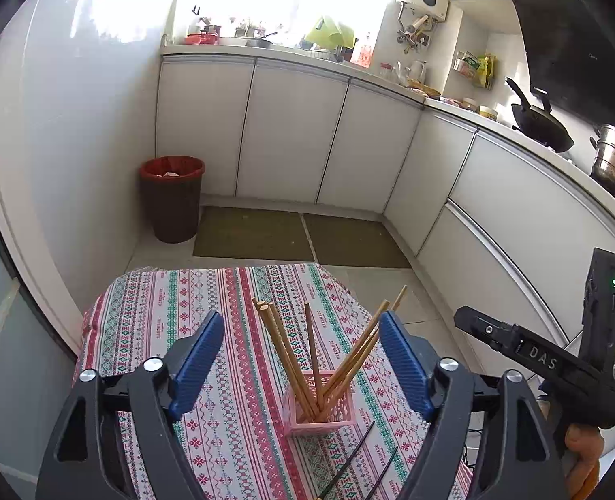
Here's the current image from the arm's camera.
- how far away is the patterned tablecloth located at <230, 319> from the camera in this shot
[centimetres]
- Depth: 42.9 centimetres.
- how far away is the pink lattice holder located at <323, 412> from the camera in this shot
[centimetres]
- Depth: 28.0 centimetres.
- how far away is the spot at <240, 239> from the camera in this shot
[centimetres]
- Depth: 103.4 centimetres.
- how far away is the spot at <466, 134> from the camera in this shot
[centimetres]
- Depth: 75.2 centimetres.
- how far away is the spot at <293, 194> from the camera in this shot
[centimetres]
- Depth: 120.3 centimetres.
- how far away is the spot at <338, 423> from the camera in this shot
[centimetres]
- Depth: 23.7 centimetres.
